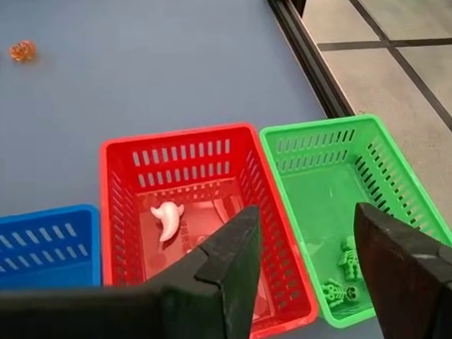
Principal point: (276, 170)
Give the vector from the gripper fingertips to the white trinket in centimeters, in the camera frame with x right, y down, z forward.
(-9.4, 2.2, 14.0)

